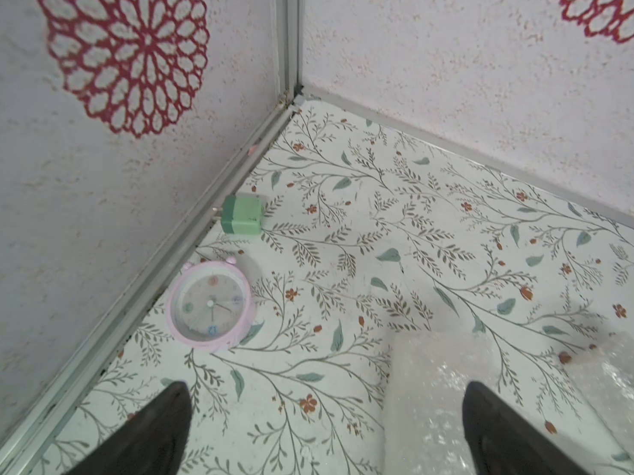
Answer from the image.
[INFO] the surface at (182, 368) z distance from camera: 11.7 in
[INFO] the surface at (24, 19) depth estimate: 7.9 in
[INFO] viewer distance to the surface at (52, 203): 10.4 in
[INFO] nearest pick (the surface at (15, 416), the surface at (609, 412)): the surface at (609, 412)
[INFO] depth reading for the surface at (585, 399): 11.4 in
